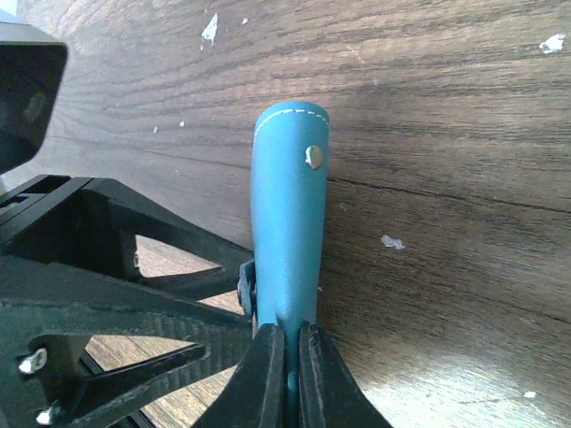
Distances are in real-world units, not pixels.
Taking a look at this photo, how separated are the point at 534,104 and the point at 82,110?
36.7 cm

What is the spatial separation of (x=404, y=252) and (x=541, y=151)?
2.09 inches

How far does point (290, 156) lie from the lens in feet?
0.313

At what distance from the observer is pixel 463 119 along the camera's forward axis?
0.400 ft

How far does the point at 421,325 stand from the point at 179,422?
173mm

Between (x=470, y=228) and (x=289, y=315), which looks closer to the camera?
(x=289, y=315)

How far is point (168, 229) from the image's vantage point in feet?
0.499

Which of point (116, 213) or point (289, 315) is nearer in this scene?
point (289, 315)

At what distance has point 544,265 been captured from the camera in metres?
0.106

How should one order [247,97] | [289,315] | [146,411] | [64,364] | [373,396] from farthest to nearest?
[146,411] → [247,97] → [373,396] → [64,364] → [289,315]

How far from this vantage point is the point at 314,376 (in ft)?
0.221

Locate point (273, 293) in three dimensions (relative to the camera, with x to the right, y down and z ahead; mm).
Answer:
(-3, 20, 92)

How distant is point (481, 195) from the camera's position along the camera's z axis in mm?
117

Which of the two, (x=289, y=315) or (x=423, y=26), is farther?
(x=423, y=26)

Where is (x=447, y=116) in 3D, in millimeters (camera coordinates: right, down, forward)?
(56, -34, 125)

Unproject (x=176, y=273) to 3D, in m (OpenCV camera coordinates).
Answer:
(-0.069, 0.038, 0.231)

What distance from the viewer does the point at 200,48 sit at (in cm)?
22.4

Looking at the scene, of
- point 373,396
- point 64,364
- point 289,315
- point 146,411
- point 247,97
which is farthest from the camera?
point 146,411

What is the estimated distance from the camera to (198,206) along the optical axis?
218 millimetres

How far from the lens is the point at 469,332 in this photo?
11.8 cm

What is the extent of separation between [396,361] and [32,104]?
0.153 metres

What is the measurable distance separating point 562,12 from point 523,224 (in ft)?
0.205

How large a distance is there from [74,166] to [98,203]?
0.814ft
